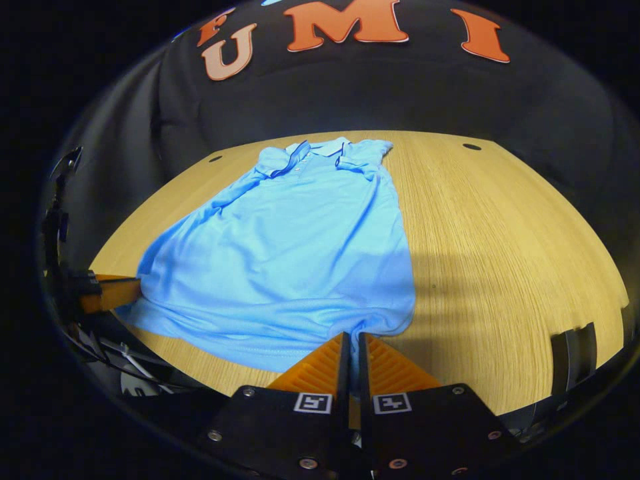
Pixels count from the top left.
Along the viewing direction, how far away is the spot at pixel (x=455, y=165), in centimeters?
roughly 33.0 centimeters
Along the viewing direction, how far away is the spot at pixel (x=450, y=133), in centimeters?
roughly 51.1 centimeters
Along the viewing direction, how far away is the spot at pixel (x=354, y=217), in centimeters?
roughly 24.5 centimeters
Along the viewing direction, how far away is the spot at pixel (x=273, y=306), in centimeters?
roughly 16.7 centimeters
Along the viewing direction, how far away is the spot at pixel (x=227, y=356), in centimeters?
roughly 14.1 centimeters
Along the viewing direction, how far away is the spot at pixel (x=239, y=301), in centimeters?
roughly 18.3 centimeters
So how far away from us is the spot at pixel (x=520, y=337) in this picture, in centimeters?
roughly 9.6 centimeters
